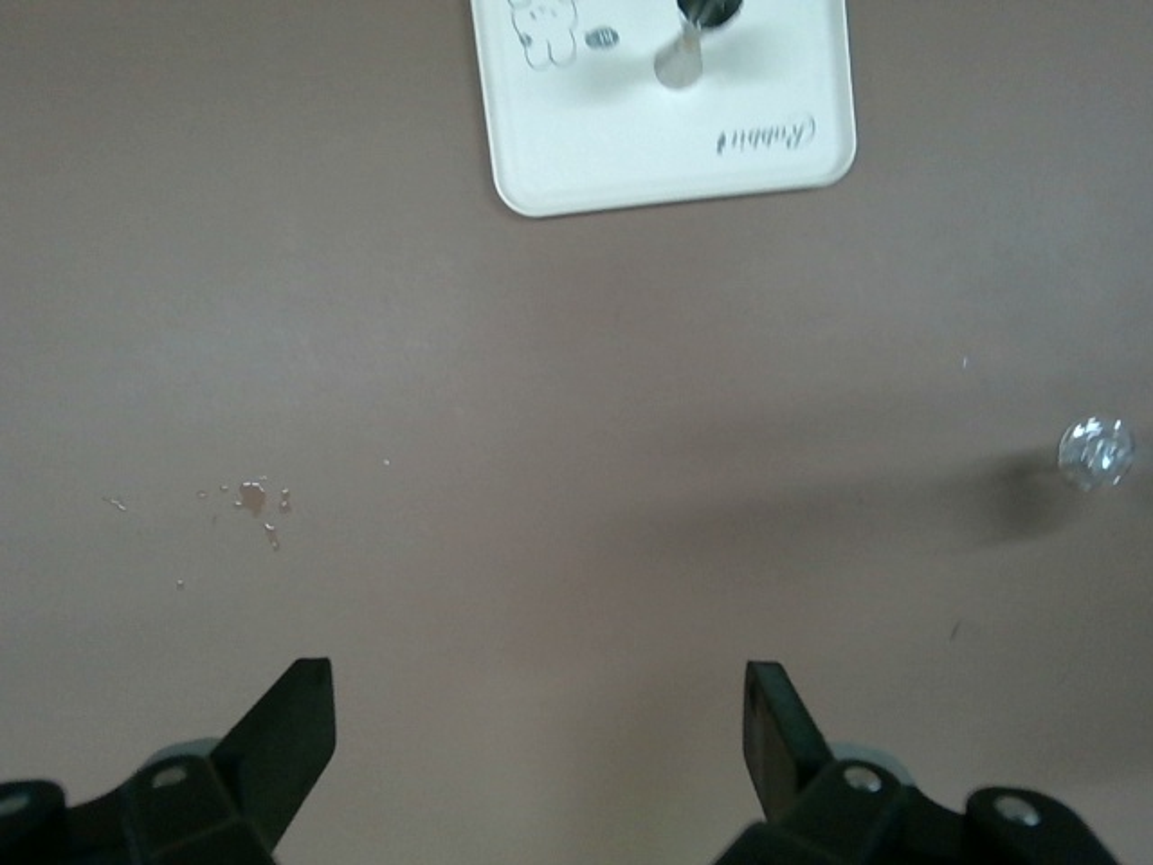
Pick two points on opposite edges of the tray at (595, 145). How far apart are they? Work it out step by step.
Real span ≈ 31.3 cm
Edge pixels: (483, 111), (851, 79)
Apparent span = √((851 - 483)² + (111 - 79)²) = 369 px
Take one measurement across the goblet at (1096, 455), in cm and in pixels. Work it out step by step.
Real span ≈ 6.3 cm
Edge pixels: (1096, 417), (1096, 485)
Apparent span = 485 - 417 = 68 px
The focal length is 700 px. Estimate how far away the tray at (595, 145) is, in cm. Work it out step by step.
Depth = focal length · real span / apparent span = 700 · 31.3 / 369 = 59.4 cm
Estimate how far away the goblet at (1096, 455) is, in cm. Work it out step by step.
Depth = focal length · real span / apparent span = 700 · 6.3 / 68 = 64.9 cm
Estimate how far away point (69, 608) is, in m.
0.606
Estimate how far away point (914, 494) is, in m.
0.631
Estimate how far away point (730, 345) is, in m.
0.609
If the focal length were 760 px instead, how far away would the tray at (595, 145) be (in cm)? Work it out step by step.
Depth = focal length · real span / apparent span = 760 · 31.3 / 369 = 64.5 cm
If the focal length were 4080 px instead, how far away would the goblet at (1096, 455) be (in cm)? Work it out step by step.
Depth = focal length · real span / apparent span = 4080 · 6.3 / 68 = 378.0 cm
